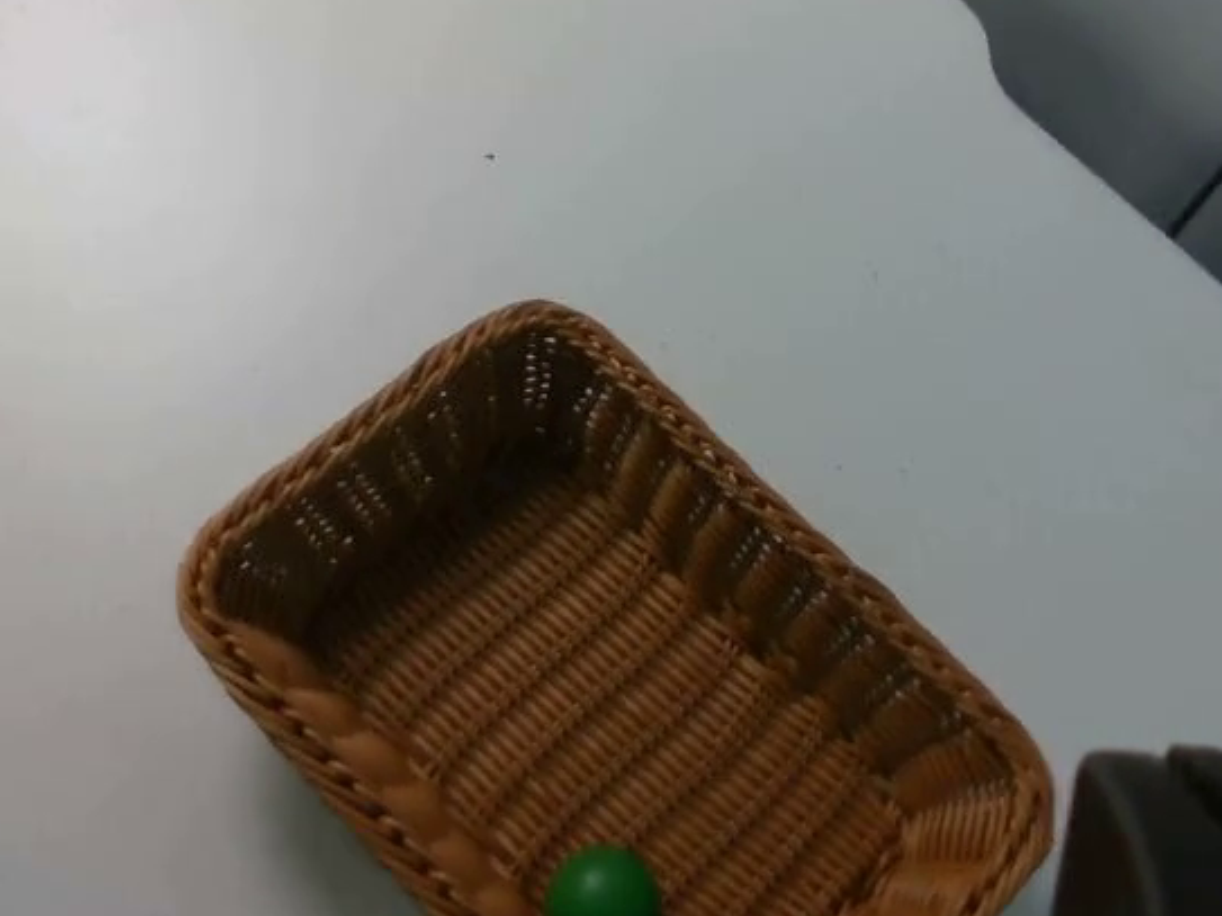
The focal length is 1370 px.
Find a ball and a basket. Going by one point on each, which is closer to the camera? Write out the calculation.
Ball: pixel (601, 903), depth: about 47.6 cm
Basket: pixel (516, 611), depth: about 56.0 cm
Comparison: 47.6 < 56.0
Closer: ball
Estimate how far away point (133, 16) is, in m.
0.663
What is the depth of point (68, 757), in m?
0.521
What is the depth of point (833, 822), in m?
0.540
